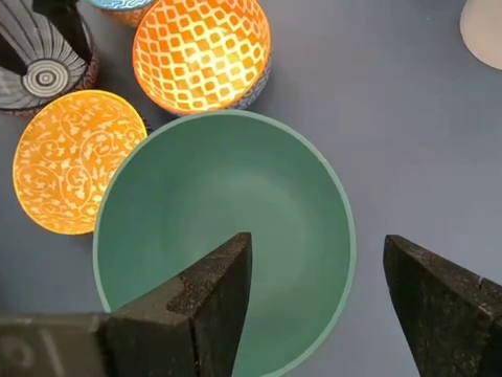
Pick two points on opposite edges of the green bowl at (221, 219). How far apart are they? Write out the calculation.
Physical size ≈ 15.1 cm
Opposite edges: (115, 174), (346, 298)
Size in pixels = √((346 − 115)² + (298 − 174)²) = 262 px
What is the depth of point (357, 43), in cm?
32.7
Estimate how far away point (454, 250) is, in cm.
28.2
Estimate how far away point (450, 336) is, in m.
0.069
